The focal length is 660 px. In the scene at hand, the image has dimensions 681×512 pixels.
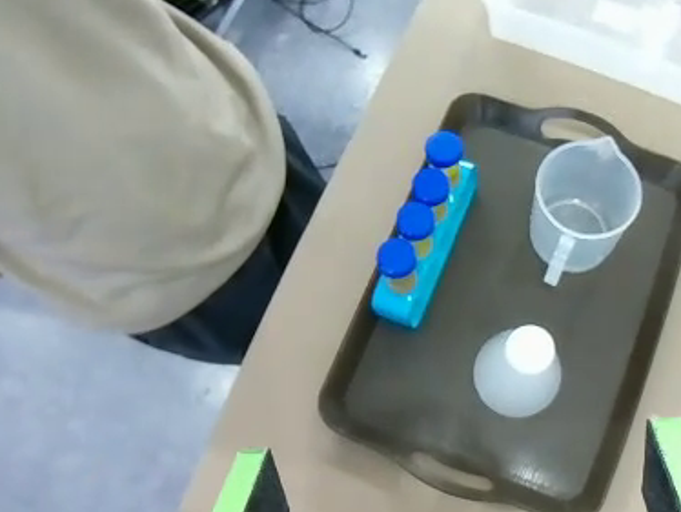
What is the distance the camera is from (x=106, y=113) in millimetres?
530

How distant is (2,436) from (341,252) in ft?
4.876

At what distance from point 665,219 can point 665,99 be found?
0.509 feet

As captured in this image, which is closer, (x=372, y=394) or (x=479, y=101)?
(x=372, y=394)

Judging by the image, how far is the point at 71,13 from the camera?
0.463 meters

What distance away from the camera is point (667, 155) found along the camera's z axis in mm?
640

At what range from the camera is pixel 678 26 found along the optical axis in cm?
71.5

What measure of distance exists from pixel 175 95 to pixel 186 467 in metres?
1.201

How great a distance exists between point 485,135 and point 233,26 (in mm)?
1475

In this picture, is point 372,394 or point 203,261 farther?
point 203,261

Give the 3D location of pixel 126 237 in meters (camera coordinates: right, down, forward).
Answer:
(-0.208, -0.018, 0.622)

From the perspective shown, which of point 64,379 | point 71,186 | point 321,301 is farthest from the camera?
point 64,379

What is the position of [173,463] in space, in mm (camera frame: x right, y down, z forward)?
(-426, 517, 1580)

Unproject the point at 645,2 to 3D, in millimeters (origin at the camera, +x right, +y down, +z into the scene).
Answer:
(379, -324, 734)

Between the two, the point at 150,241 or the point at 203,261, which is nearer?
the point at 150,241

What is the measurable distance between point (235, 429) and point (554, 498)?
1.064ft

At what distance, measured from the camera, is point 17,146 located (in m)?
0.474

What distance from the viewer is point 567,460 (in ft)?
1.920

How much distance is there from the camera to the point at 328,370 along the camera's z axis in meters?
0.660

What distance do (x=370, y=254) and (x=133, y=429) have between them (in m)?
1.185

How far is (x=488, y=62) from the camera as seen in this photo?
0.744 meters

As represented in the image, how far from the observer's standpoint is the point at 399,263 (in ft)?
1.841

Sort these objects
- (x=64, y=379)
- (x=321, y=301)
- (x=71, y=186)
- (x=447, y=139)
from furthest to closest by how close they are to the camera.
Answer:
(x=64, y=379) → (x=321, y=301) → (x=447, y=139) → (x=71, y=186)
